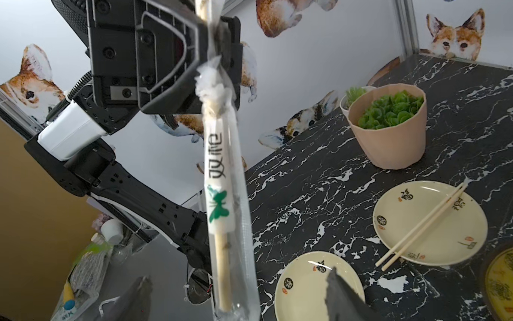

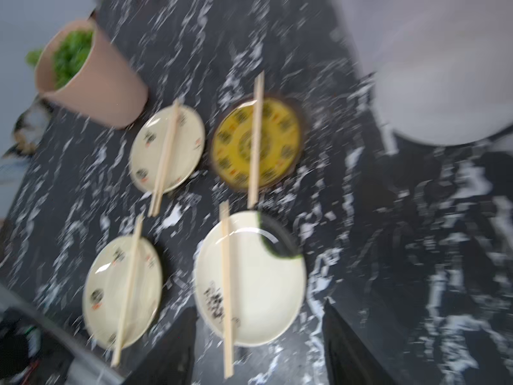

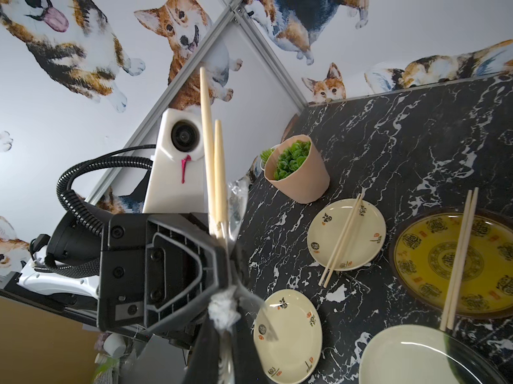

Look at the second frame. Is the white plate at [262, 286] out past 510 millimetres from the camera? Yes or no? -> No.
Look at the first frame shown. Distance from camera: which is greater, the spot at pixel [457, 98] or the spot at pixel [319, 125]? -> spot at pixel [319, 125]
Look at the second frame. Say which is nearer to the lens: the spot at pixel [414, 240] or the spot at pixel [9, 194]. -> spot at pixel [414, 240]
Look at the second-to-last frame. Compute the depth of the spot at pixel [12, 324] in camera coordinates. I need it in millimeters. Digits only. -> 402
